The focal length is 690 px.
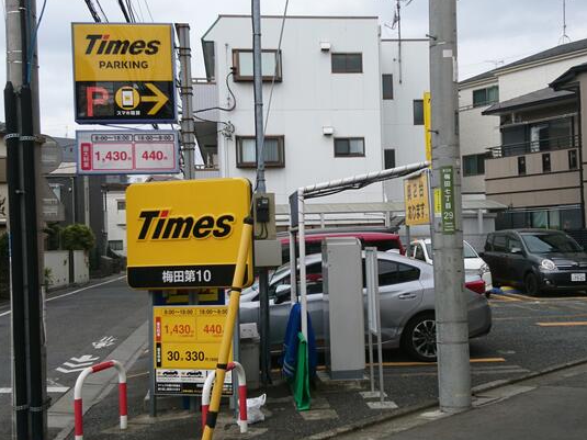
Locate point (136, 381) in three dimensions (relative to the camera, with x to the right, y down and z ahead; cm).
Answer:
(-210, 216, 935)

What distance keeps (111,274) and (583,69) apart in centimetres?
3080

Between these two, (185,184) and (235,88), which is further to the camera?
(235,88)

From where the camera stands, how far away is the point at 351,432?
20.3 feet

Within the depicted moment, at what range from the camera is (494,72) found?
3371 cm

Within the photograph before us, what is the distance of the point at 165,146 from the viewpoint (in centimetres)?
982

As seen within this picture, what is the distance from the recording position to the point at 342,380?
808 centimetres

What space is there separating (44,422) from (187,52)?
6.99m

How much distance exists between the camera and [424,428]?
611 centimetres

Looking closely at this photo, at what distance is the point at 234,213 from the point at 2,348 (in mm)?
8055

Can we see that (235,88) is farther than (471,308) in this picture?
Yes

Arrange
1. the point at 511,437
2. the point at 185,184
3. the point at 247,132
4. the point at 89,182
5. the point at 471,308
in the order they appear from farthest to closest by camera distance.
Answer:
the point at 89,182, the point at 247,132, the point at 471,308, the point at 185,184, the point at 511,437

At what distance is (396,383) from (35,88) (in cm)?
499

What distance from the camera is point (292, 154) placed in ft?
93.3

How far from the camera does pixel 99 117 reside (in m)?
10.0

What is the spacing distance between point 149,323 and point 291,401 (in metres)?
1.70

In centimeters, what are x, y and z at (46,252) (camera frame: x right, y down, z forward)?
(-1087, 145, 3092)

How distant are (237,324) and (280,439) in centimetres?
126

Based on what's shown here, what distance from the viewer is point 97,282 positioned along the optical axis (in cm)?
3574

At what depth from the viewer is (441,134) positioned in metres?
6.76

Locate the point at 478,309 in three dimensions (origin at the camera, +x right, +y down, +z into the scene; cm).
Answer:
(250, 121, 932)

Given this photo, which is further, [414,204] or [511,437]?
[414,204]

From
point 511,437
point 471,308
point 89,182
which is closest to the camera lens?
point 511,437
